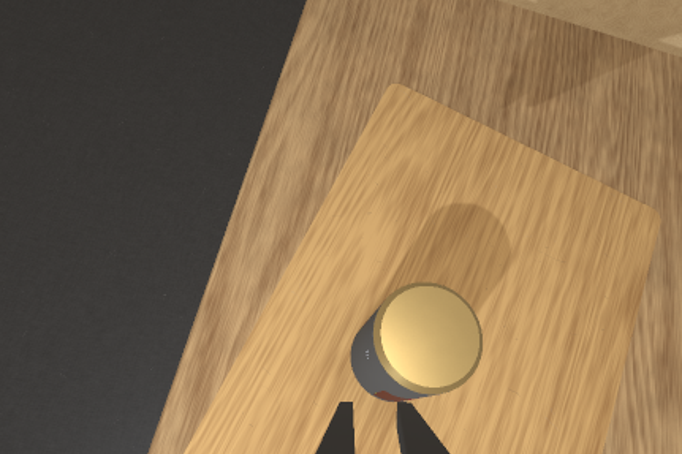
Query: lateral offset of the can at (x=416, y=344) from the gripper fingers? Give it in centimetres. Answer in a sentence.
Result: With respect to the gripper tips, the lateral displacement of the can at (x=416, y=344) is 3.7 centimeters right.
Query: up or down in the cam view to aim at the spot at (x=591, y=193)
Answer in a sentence.
Result: In the wrist camera image, pointing straight at the spot at (x=591, y=193) requires the gripper to move up.
Query: How far does the spot at (x=591, y=193) lie from the point of view of this shot? Give it in centimetres. Answer in a sentence.
Result: The distance between the lens and the spot at (x=591, y=193) is 49.4 centimeters.
Query: Checking alignment with the spot at (x=591, y=193): does the arm go left or right? Answer in a sentence.
Result: To reach the spot at (x=591, y=193), the hand has to go right.
